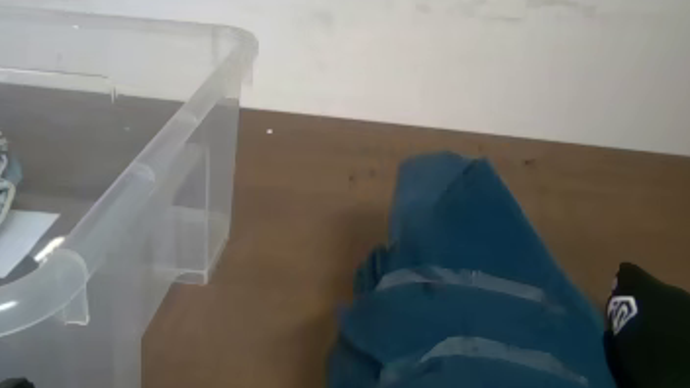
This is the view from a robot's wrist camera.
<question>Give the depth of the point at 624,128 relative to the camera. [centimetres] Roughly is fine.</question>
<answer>61 cm</answer>
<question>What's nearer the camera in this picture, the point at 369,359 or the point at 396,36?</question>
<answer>The point at 369,359</answer>
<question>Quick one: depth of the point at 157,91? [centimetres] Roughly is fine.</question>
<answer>42 cm</answer>
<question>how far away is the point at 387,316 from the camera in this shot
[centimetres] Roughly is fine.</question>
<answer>29 cm</answer>
